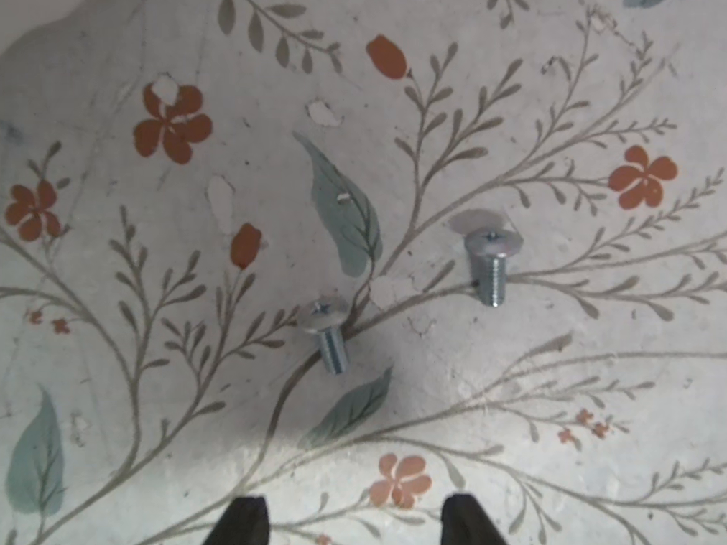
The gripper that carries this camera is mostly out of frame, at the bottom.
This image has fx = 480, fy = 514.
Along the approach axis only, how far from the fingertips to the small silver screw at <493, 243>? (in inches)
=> 1.4 inches.
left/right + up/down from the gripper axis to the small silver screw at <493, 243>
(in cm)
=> Go 2.9 centimetres to the right and 3.9 centimetres up.
